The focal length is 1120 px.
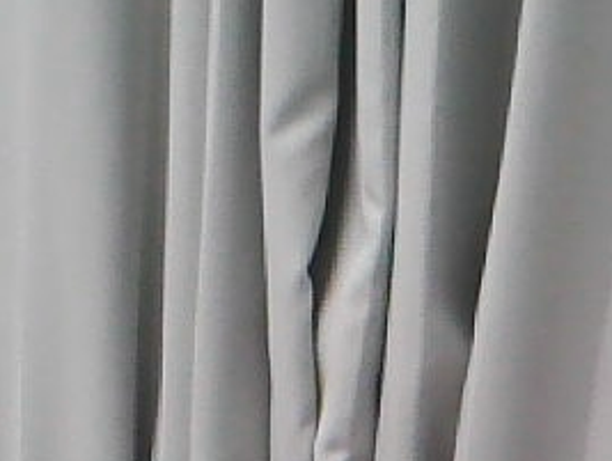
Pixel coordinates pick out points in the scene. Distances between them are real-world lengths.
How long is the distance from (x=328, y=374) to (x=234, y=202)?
0.129 metres

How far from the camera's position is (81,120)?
800mm

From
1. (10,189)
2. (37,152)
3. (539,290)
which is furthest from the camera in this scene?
(10,189)

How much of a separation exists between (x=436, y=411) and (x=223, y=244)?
6.96 inches

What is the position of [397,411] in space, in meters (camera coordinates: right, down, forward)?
(0.056, 0.112, 0.691)

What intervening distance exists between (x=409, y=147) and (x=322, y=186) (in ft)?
0.224

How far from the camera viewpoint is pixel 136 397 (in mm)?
823

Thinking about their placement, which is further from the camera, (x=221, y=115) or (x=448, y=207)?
(x=221, y=115)

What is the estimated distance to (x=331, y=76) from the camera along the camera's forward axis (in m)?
0.720

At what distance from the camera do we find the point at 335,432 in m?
0.700

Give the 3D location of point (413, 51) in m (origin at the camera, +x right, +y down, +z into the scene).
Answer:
(0.065, -0.107, 0.677)

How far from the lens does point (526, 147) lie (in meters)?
0.651

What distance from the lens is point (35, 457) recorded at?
2.763ft

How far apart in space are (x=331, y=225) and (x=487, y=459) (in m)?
0.178

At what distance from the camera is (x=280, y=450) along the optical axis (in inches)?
28.98

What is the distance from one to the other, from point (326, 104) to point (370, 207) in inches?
2.91

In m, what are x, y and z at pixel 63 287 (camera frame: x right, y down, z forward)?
(-0.168, 0.041, 0.814)

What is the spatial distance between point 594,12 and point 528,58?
48mm

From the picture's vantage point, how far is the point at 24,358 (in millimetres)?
840

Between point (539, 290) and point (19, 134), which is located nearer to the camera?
point (539, 290)

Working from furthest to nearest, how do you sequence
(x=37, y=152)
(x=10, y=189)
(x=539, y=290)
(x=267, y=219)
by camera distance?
(x=10, y=189) → (x=37, y=152) → (x=267, y=219) → (x=539, y=290)

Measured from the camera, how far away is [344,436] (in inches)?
27.50
